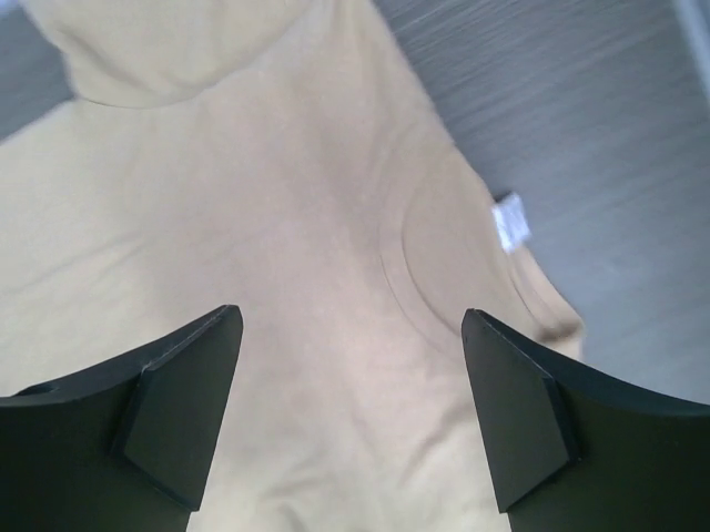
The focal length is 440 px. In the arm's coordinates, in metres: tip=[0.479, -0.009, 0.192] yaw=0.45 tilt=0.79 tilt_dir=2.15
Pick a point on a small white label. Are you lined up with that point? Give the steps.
Small white label: at (511, 222)
Spot straight below the gripper: (382, 269)
Gap right in the image ≈ 0.090 m
Gap up in the image ≈ 0.035 m
Image right, in the arm's axes = (cos(yaw), sin(yaw)) = (cos(0.45), sin(0.45)) = (0.900, 0.435)
Image up, in the arm's axes = (-sin(yaw), cos(yaw)) = (-0.435, 0.900)
Move = gap right × image right + gap up × image up = 0.090 × (0.900, 0.435) + 0.035 × (-0.435, 0.900) = (0.066, 0.071) m
Target = tip + move = (0.479, -0.009) + (0.066, 0.071) = (0.545, 0.062) m
Length of the move = √(0.066² + 0.071²) = 0.097 m
Lined up (within 0.02 m)? 0.097 ≥ 0.02, so no
